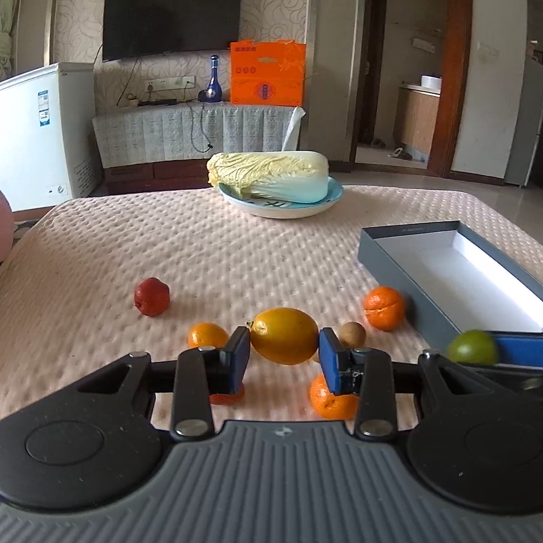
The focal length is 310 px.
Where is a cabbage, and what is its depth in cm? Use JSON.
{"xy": [291, 176], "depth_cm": 46.6}
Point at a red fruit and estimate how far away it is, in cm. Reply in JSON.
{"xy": [152, 293], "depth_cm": 27.0}
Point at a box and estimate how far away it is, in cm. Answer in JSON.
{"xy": [265, 70], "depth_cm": 147.8}
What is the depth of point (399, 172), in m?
2.576
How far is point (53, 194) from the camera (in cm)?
139.6
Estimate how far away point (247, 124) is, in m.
1.633
